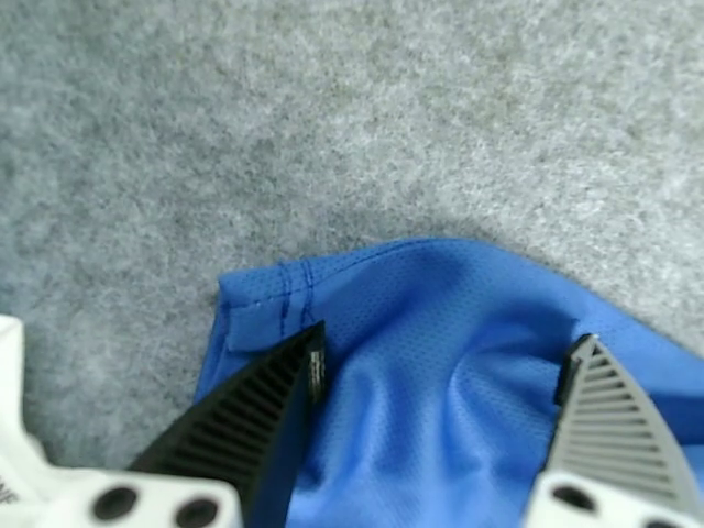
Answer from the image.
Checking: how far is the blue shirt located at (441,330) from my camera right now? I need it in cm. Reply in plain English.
The camera is separated from the blue shirt located at (441,330) by 11.9 cm.
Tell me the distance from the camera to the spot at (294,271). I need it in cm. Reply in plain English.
The distance from the camera to the spot at (294,271) is 11.7 cm.
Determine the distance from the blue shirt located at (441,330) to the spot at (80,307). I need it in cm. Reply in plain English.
The segment joining the blue shirt located at (441,330) and the spot at (80,307) has a length of 8.6 cm.
